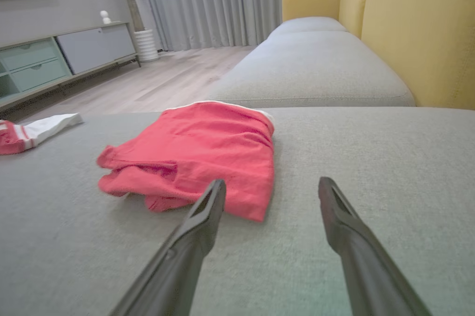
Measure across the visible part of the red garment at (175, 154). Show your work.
Physical size ≈ 15.8 cm
Edges: (105, 148), (273, 164)
Size in pixels = √((273 - 105)² + (164 - 148)²) = 169 px
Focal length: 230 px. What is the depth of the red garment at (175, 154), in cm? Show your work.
Distance = focal length × physical size / size in pixels = 230 × 15.8 / 169 = 21.5 cm
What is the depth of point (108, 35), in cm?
227.6
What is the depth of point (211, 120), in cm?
26.5
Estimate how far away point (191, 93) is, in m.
1.746
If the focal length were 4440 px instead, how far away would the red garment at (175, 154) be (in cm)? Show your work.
Distance = focal length × physical size / size in pixels = 4440 × 15.8 / 169 = 415.1 cm
